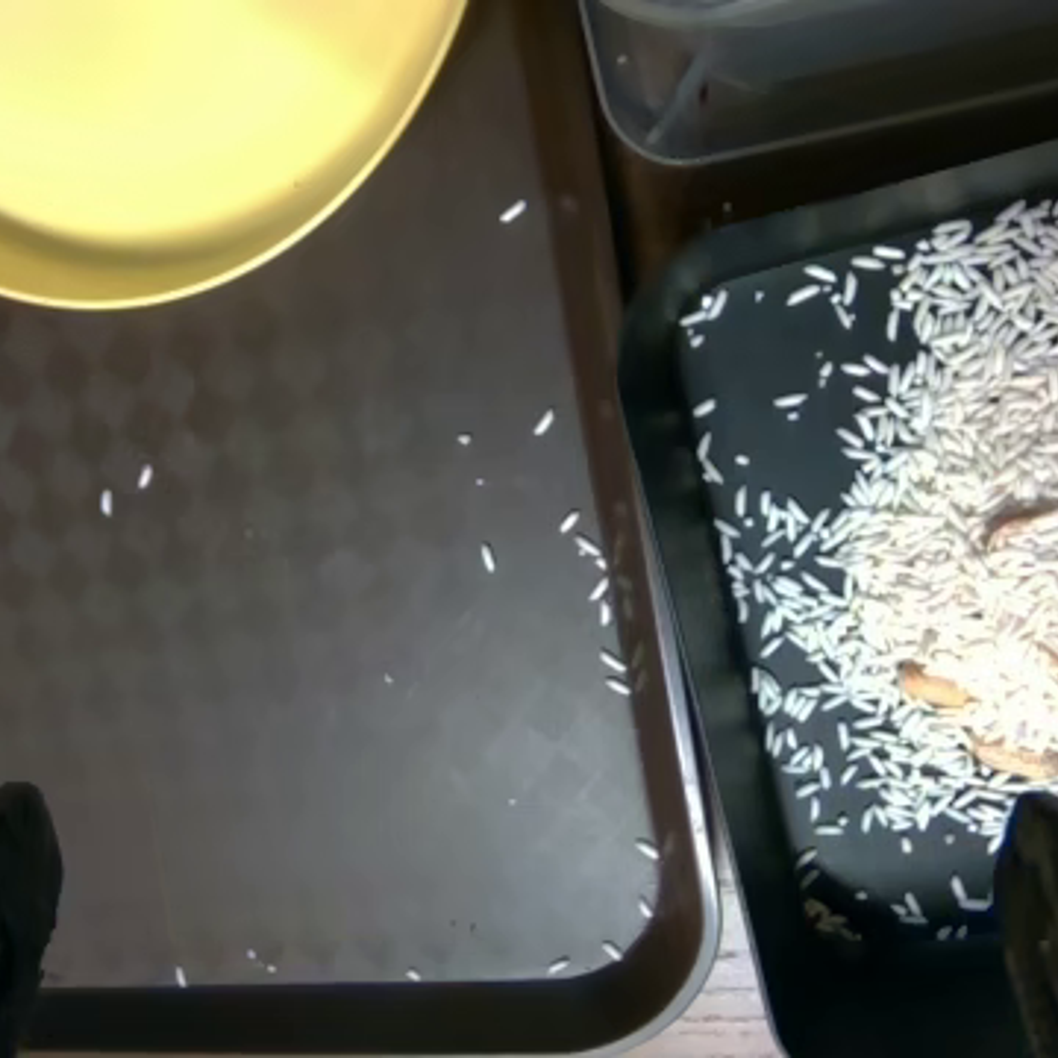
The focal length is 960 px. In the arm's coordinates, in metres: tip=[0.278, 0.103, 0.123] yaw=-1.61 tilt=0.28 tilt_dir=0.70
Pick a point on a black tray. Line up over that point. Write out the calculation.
Black tray: at (891, 994)
Where the gripper would land: (628, 552)
Offset right in the picture: about 0.067 m
Offset up in the picture: about -0.106 m
Picture right, in the arm's axes = (cos(yaw), sin(yaw)) = (cos(-1.61), sin(-1.61)) = (-0.039, -0.999)
Picture up, in the arm's axes = (-sin(yaw), cos(yaw)) = (0.999, -0.039)
Move = offset right * picture right + offset up * picture up = 0.067 * (-0.039, -0.999) + (-0.106) * (0.999, -0.039) = (-0.109, -0.063) m
New position = tip + move = (0.278, 0.103) + (-0.109, -0.063) = (0.169, 0.040) m
Length of the move = sqrt((-0.109)^2 + (-0.063)^2) = 0.126 m
Lined up to begin with (within 0.02 m)? 0.126 >= 0.02, so no
